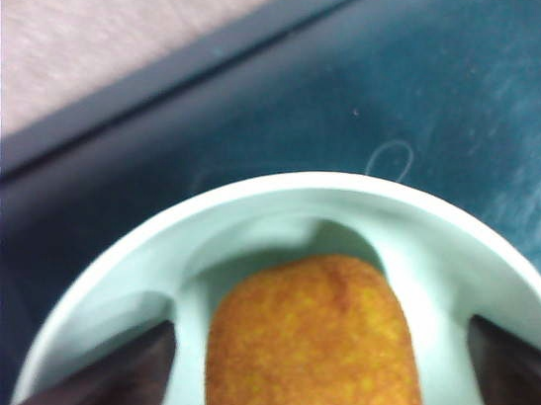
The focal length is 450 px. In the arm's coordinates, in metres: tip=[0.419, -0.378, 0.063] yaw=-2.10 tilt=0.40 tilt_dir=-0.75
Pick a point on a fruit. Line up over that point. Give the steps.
Fruit: pixel (315, 361)
Spot straight below the gripper: (327, 330)
Error right in the picture ≈ -0.005 m
Error up in the picture ≈ -0.002 m
Picture right, in the arm's axes = (cos(yaw), sin(yaw)) = (cos(-2.10), sin(-2.10)) = (-0.505, -0.863)
Picture up, in the arm's axes = (-sin(yaw), cos(yaw)) = (0.863, -0.505)
Move = error right × picture right + error up × picture up = -0.005 × (-0.505, -0.863) + (-0.002) × (0.863, -0.505) = (0.001, 0.005) m
New position = tip + move = (0.419, -0.378) + (0.001, 0.005) = (0.420, -0.373) m
Distance to move = √(0.001² + 0.005²) = 0.005 m
Lined up before moving (within 0.02 m)? 0.005 < 0.02, so yes
